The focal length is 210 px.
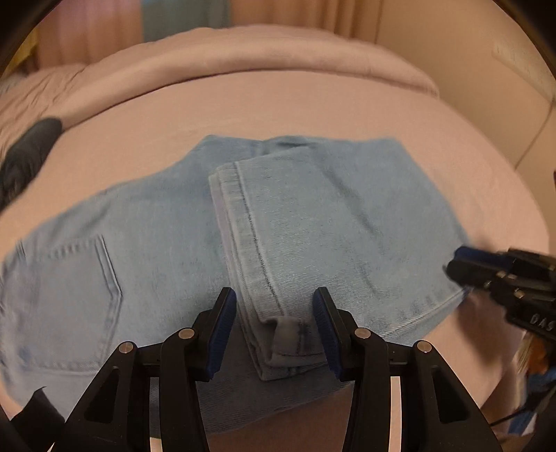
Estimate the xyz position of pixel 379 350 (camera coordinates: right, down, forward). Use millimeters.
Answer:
(35, 40, 60)

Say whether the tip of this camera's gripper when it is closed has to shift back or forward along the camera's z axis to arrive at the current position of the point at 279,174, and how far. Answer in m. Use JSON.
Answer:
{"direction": "forward", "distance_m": 0.037}

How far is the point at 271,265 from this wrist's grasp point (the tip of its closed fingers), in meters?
0.02

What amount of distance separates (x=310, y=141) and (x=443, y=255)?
161mm

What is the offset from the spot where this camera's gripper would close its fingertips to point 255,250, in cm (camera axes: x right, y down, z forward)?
(-1.3, -2.5, 0.4)

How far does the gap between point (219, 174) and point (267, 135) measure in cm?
7.3

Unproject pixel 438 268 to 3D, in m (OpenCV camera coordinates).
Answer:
(0.128, 0.027, 0.135)

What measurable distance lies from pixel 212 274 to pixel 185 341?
2.47 inches

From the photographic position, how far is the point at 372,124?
0.24 metres

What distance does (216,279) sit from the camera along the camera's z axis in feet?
0.42

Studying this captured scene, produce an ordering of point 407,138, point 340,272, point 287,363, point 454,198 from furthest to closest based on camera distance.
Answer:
point 407,138
point 454,198
point 340,272
point 287,363

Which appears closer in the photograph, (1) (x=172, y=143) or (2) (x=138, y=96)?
(1) (x=172, y=143)

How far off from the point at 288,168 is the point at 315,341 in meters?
0.13

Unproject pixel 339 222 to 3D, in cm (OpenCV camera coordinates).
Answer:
(4.5, -0.9, 15.1)

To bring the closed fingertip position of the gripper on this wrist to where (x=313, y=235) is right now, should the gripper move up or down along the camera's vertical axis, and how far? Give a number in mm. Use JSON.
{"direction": "up", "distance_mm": 35}

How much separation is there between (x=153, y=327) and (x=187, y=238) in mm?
65

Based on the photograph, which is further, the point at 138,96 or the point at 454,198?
the point at 138,96

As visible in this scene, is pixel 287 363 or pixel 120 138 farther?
pixel 120 138

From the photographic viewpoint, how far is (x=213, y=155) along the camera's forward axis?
0.18 m

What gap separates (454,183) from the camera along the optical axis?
0.20m

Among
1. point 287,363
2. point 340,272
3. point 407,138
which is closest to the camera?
point 287,363

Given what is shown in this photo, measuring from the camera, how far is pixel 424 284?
5.09 inches

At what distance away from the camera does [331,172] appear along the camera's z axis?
173 mm

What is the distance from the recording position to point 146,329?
110 millimetres

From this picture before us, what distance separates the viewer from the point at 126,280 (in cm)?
12.2

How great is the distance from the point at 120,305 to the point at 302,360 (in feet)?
0.41

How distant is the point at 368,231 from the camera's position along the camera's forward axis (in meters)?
0.15
